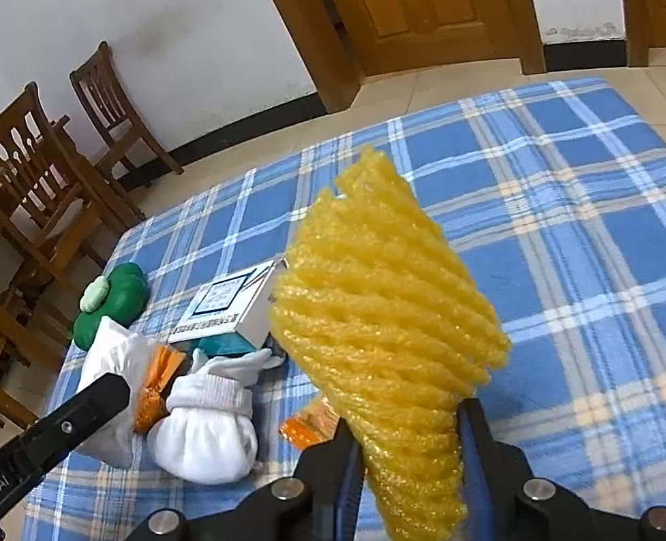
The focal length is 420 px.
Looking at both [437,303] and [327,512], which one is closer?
[327,512]

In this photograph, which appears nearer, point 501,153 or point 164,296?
point 501,153

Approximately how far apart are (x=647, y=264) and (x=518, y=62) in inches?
69.58

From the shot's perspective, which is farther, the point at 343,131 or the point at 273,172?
the point at 343,131

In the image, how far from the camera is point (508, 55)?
1.576m

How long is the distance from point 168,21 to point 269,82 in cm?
62.3

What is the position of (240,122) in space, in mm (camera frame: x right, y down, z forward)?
(-493, -759, 2033)

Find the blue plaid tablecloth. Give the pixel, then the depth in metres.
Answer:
[613,309], 0.160 metres

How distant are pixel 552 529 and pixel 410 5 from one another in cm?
202.2

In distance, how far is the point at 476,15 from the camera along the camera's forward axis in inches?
59.52

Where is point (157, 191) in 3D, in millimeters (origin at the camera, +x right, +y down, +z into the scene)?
(-1042, -468, 2288)

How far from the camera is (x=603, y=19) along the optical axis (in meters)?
1.146

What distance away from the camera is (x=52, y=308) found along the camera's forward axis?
4.990ft

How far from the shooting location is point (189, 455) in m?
0.181

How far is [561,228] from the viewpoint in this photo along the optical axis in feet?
0.670

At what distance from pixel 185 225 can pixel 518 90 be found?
1.137ft

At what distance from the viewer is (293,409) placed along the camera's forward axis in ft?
0.683

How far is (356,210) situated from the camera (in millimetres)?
92

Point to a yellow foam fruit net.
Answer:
(388, 323)
